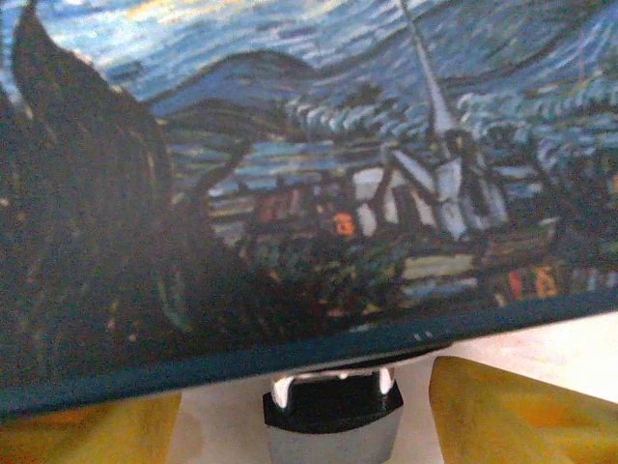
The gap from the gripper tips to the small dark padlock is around 0.02 metres.
